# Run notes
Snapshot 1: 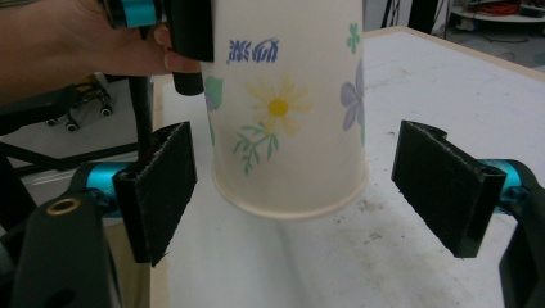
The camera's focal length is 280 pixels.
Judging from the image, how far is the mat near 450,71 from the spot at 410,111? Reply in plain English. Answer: About 5.7 inches, straight-line.
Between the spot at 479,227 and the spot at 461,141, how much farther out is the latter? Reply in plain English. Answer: 8.8 inches more distance.
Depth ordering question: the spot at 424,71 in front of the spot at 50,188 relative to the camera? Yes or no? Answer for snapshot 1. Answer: Yes.
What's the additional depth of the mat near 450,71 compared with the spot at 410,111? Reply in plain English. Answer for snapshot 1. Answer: Around 3.0 inches deeper.
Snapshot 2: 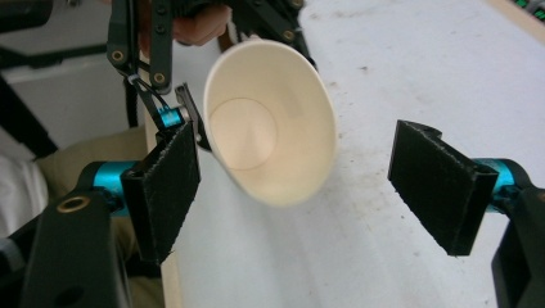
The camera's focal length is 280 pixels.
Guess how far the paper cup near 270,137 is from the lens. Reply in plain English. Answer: Maybe 6.6 inches.
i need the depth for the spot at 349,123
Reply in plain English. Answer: It's roughly 12.1 inches from the lens.
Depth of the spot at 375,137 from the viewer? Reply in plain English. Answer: I'd say 11.7 inches.
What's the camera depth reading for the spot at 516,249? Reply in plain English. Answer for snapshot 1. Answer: About 2.6 inches.
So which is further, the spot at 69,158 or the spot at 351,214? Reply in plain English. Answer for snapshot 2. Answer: The spot at 69,158 is further.
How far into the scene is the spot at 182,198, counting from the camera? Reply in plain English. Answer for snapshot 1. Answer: Roughly 3.9 inches.
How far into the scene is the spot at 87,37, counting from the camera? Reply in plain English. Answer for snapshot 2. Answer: 57.8 inches or so.
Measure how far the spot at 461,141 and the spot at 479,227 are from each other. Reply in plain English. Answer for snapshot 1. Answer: The distance is about 10.7 inches.
